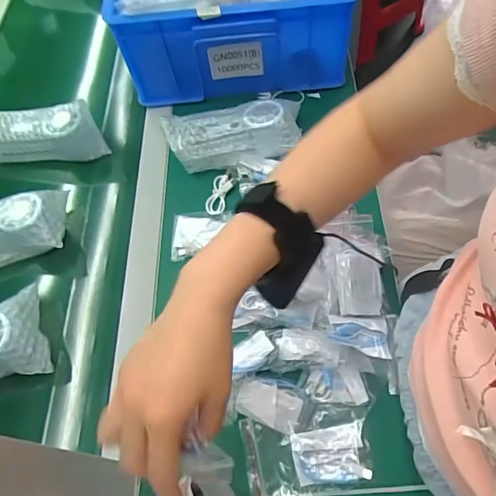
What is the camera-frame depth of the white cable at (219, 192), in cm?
63.8
